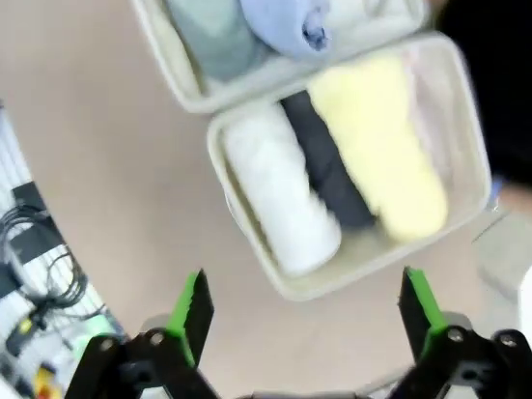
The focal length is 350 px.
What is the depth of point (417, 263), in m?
0.556
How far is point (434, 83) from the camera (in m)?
0.403
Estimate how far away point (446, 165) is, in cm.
46.3
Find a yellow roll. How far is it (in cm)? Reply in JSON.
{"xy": [361, 99], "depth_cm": 32.4}
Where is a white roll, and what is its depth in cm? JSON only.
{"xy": [265, 153], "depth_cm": 36.0}
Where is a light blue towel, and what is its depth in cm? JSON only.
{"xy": [284, 0], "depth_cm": 30.2}
